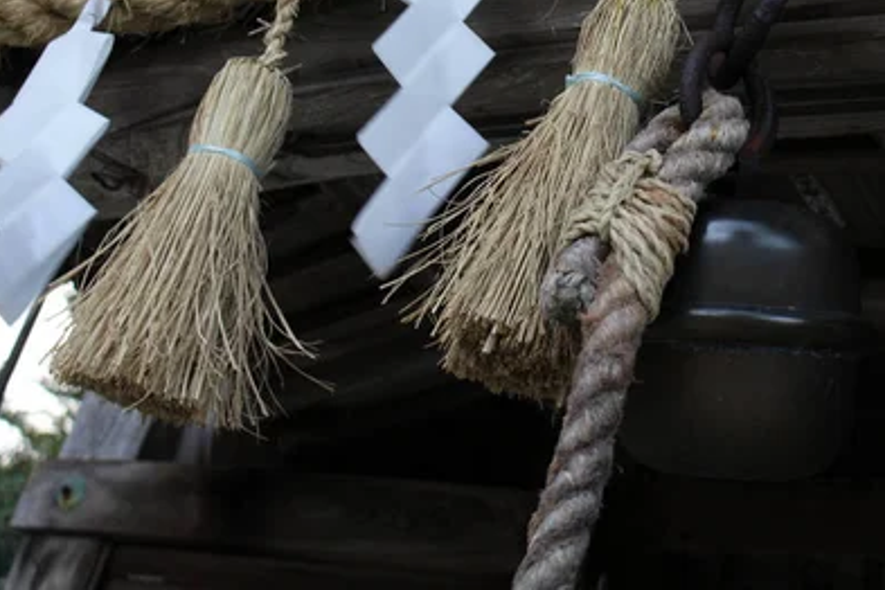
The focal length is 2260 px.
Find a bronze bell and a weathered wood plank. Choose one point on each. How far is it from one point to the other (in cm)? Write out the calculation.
Bronze bell: at (751, 350), depth: about 143.0 cm
Weathered wood plank: at (284, 516), depth: about 245.1 cm
Gap in the image plane: about 53.1 cm
Depth gap = 245.1 - 143.0 = 102.1 cm
Straight-line distance = sqrt(gap in the image plane^2 + depth gap^2) = sqrt(53.1^2 + 102.1^2) = 115.1 cm
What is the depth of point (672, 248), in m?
1.403
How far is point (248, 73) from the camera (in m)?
1.715
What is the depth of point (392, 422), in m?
2.692
